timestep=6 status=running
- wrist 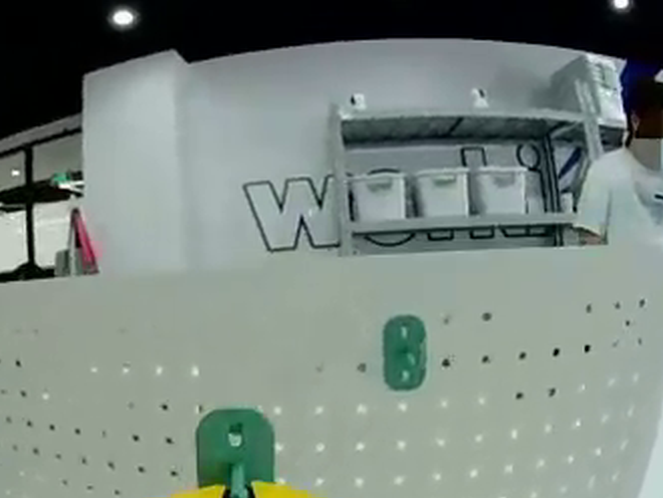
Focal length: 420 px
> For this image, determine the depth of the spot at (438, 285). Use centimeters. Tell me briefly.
Roughly 24.5 centimeters.
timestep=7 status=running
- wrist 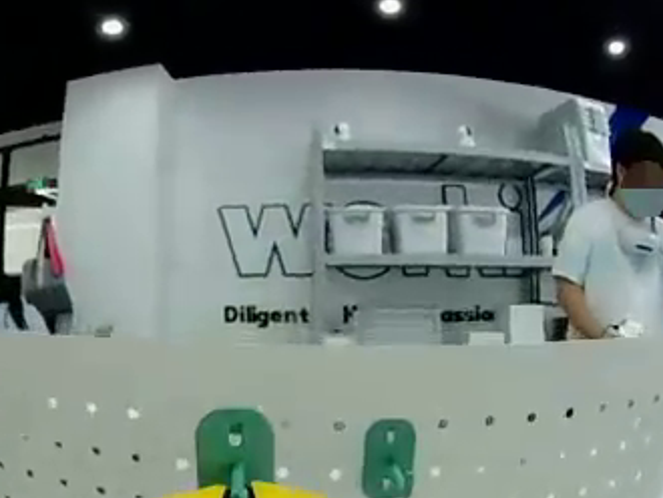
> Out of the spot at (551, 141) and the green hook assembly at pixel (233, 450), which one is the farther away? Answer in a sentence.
The spot at (551, 141), it's more distant.
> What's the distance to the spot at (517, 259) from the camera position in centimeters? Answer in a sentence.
The camera is 213.8 centimeters from the spot at (517, 259).
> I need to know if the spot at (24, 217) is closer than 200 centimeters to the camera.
No
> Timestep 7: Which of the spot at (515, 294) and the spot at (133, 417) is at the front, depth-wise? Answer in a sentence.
The spot at (133, 417) is closer to the camera.
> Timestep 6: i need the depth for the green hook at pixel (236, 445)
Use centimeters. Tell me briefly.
Around 11.5 centimeters.
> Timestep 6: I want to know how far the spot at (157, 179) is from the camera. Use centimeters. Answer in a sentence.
The spot at (157, 179) sits about 242.3 centimeters away.
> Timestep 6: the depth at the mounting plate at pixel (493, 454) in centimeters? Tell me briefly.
Depth: 24.3 centimeters.
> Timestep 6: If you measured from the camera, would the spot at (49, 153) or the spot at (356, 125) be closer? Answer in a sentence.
It's the spot at (356, 125).
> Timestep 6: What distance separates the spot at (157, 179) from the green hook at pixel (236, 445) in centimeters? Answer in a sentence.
The distance is about 257.1 centimeters.
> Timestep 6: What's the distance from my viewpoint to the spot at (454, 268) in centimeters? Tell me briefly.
Roughly 24.5 centimeters from the viewpoint.
